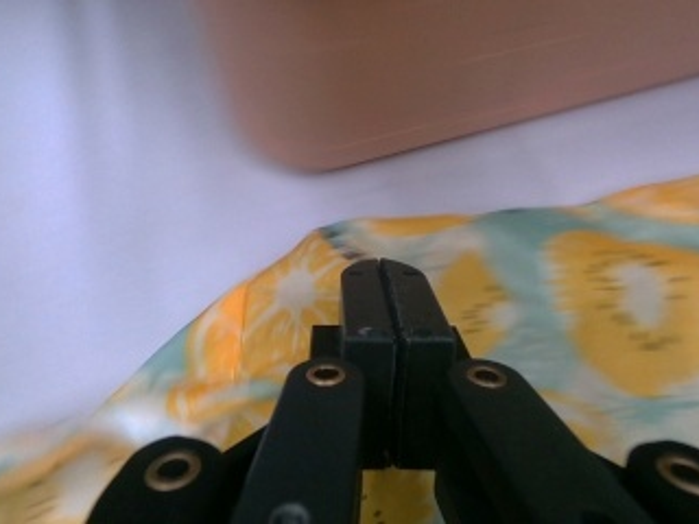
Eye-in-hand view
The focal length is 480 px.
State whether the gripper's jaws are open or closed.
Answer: The gripper's jaws are closed.
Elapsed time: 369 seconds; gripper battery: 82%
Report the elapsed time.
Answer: The elapsed time is 369 seconds.
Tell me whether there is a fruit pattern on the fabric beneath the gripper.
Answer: Yes, the fabric is printed with fruit slices.
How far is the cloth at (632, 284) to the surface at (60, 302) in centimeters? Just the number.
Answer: 14.8
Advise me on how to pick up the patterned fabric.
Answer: Pinch a raised fold and lift gently.
